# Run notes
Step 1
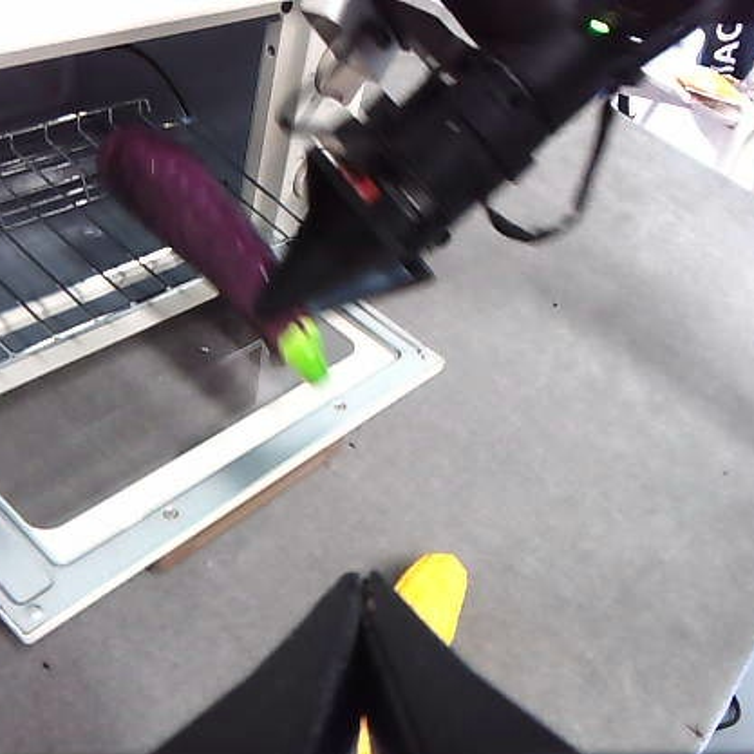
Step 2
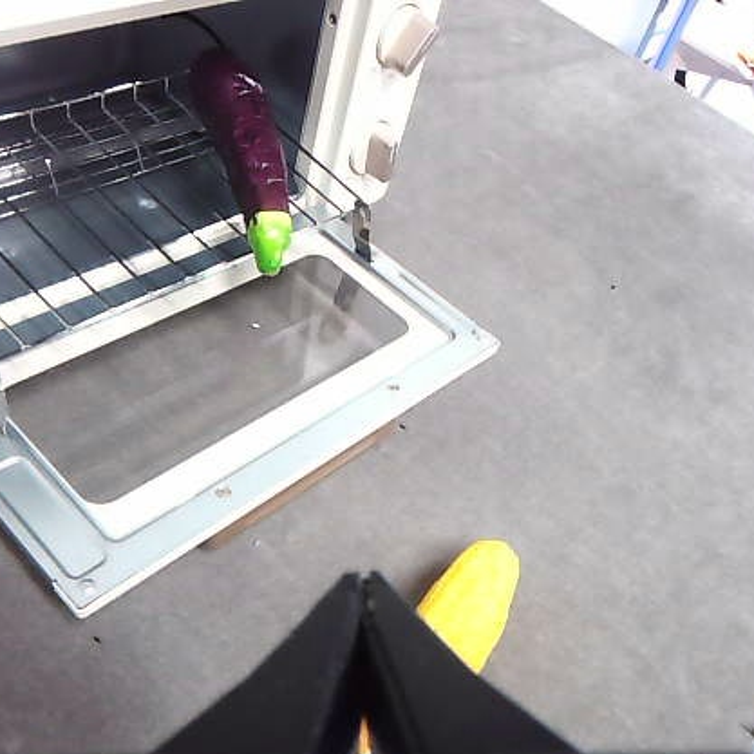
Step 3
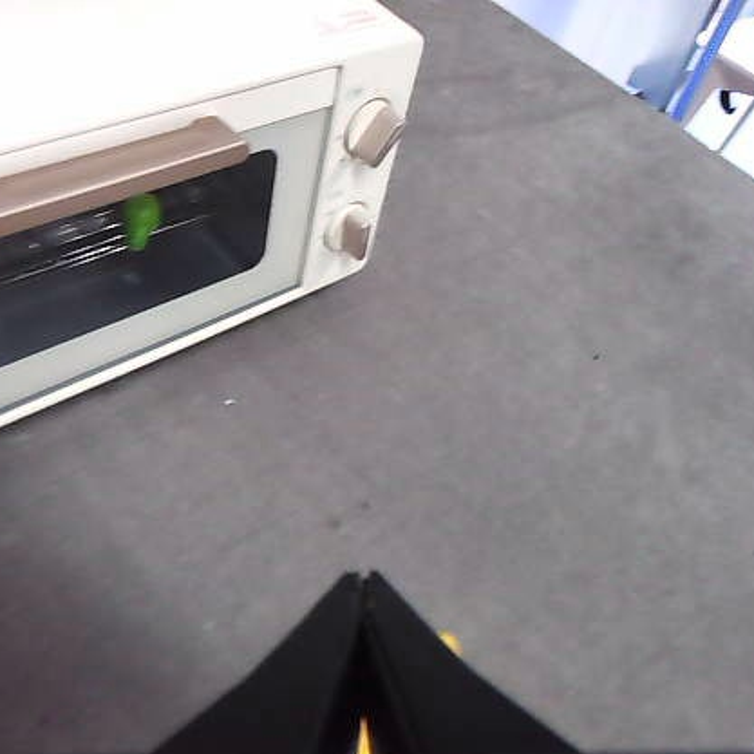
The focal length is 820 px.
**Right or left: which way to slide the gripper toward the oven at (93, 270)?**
That's left.

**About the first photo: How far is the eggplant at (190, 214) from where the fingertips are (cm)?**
Around 35.4 cm to the eggplant at (190, 214).

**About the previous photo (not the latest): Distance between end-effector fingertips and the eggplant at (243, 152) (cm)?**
The gap is 39.3 cm.

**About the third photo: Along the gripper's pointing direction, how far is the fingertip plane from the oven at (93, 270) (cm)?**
I'd say 33.9 cm.

